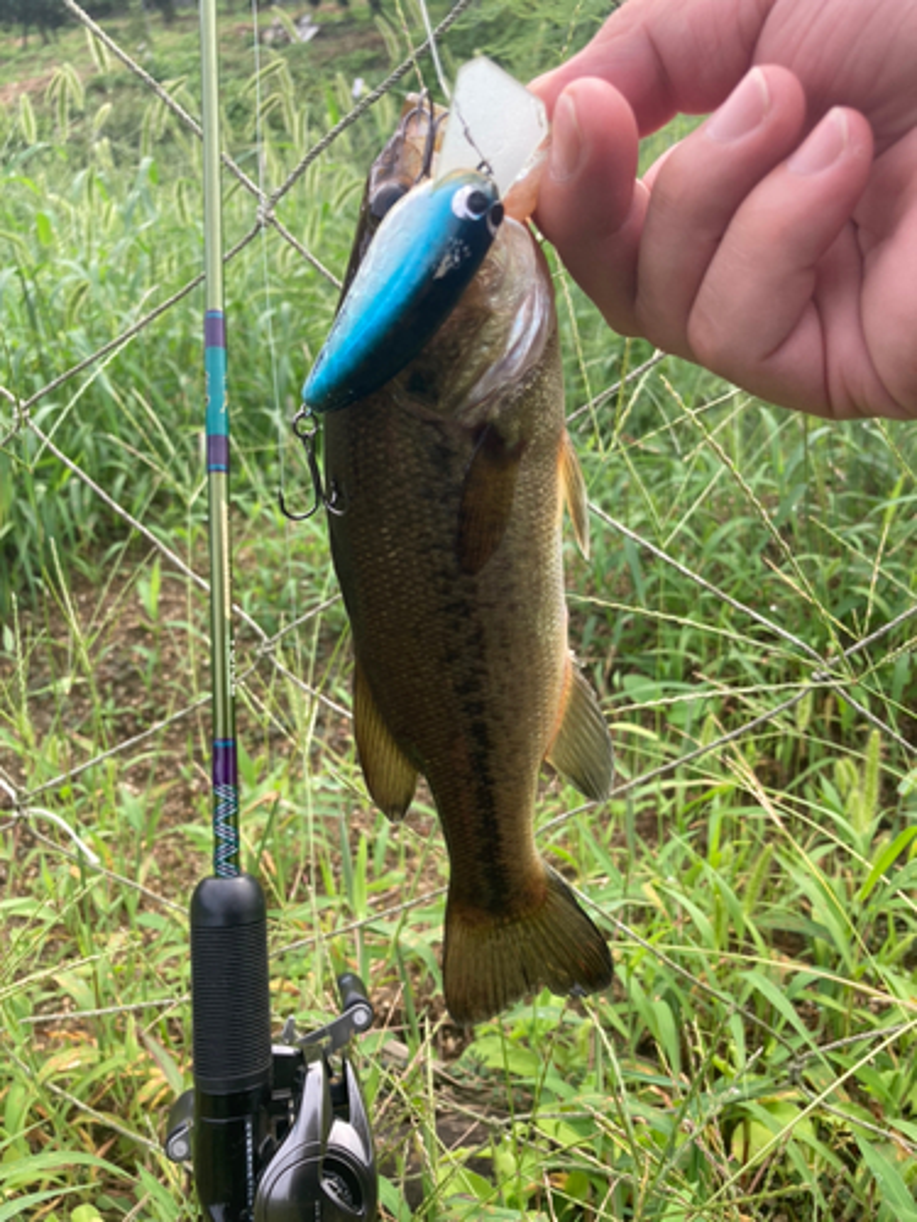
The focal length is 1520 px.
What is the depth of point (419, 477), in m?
0.375
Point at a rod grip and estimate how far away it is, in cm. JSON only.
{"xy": [231, 986], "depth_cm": 41.9}
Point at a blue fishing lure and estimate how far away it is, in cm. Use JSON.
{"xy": [407, 287], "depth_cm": 31.5}
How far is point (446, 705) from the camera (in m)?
0.398
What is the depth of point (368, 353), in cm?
31.8
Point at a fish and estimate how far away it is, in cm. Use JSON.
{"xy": [470, 604], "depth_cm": 39.0}
